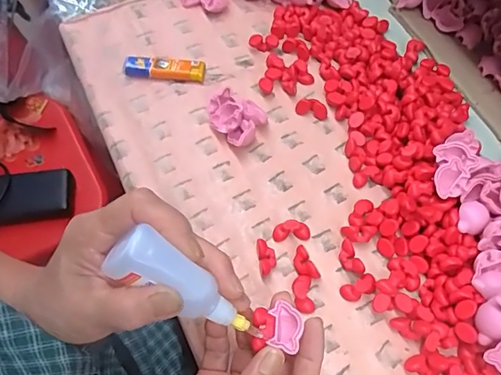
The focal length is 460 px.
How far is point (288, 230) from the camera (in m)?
0.39
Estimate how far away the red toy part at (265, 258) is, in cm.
38.6
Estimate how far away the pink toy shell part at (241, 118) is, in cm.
43.5
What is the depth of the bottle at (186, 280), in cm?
27.1
